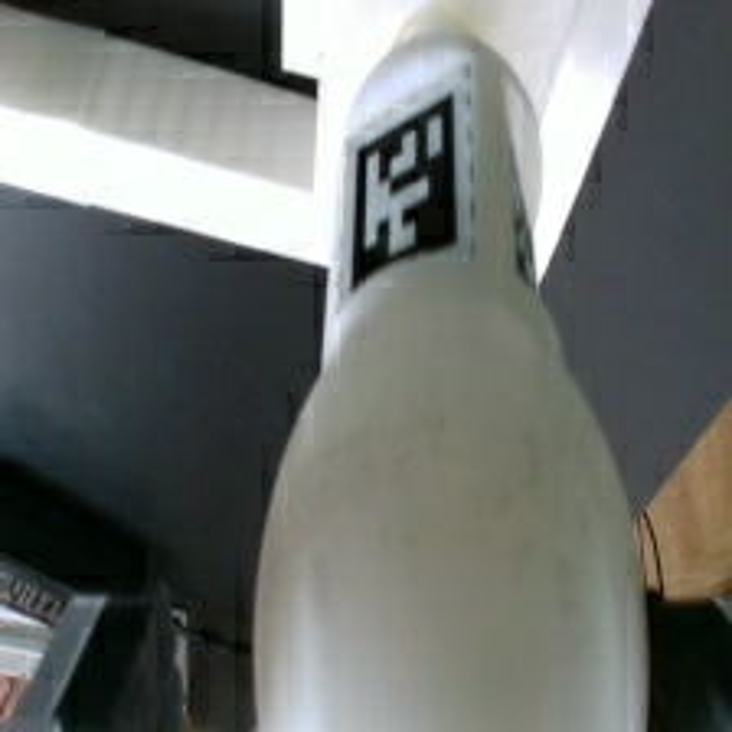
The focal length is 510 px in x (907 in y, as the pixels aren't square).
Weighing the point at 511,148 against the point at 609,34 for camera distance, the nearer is the point at 511,148.
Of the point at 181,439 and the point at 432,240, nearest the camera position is the point at 432,240.
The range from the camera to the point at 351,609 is 0.050 metres.
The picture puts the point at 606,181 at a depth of 0.218 metres.
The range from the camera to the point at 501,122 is 0.095 metres.
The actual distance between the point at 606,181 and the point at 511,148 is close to 0.144 metres.
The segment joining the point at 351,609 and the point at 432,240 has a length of 0.045 metres.
